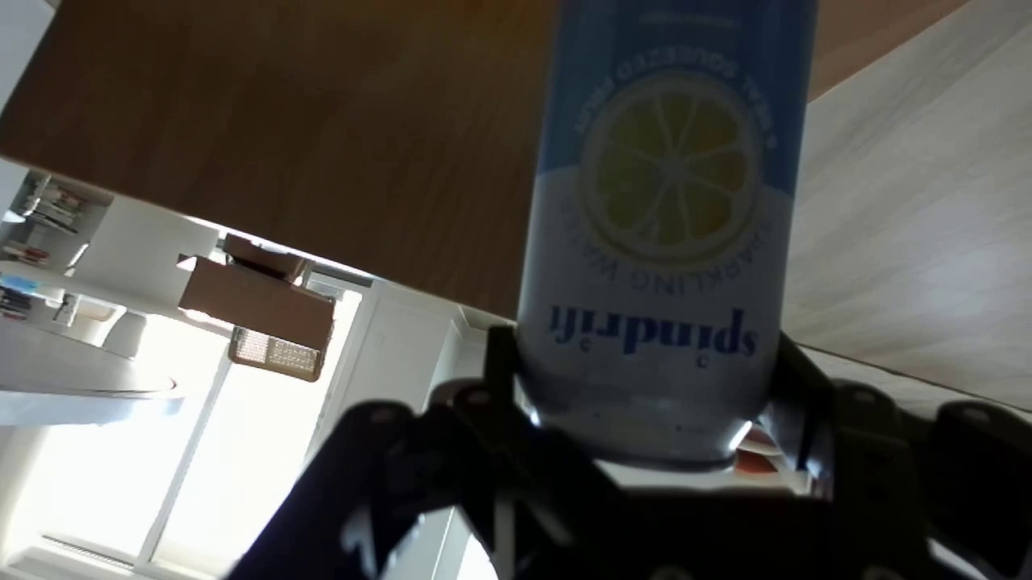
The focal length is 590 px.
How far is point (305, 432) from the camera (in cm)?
452.2
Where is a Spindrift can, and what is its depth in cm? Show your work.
Position in the image: (650, 316)
Endpoints: (531, 209), (788, 239)
Size in the image = √((788 − 531)² + (239 − 209)²) = 259 px
Real size ≈ 5.6 cm
Distance = focal length × real size ÷ size in the image = 590 × 5.6 ÷ 259 = 12.8 cm
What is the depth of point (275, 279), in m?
1.565
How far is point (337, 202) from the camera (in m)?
0.299
